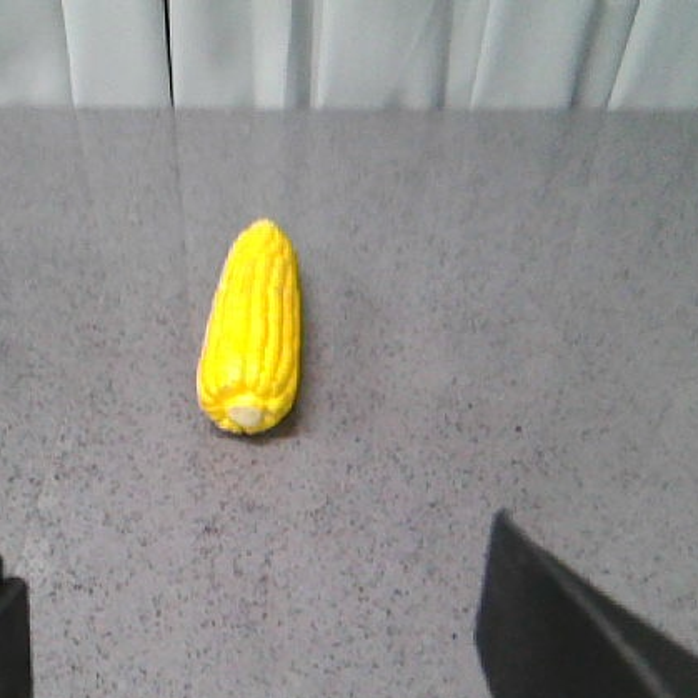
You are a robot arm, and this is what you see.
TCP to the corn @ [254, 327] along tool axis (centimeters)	30.5
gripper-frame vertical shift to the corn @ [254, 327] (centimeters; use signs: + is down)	5.1
